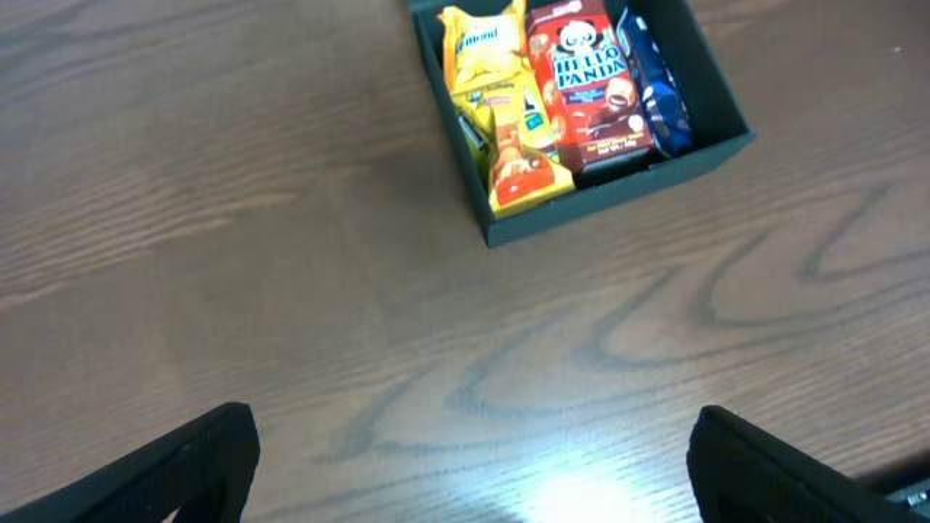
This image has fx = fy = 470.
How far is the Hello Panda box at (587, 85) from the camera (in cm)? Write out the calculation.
Actual span ≈ 7.0 cm
Edges: (544, 100), (630, 71)
Span in pixels = √((630 − 544)² + (100 − 71)²) = 91 px
Depth = focal length × actual span / span in pixels = 470 × 7.0 / 91 = 36.2 cm
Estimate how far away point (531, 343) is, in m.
0.389
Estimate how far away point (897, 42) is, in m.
0.418
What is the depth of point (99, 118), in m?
0.444
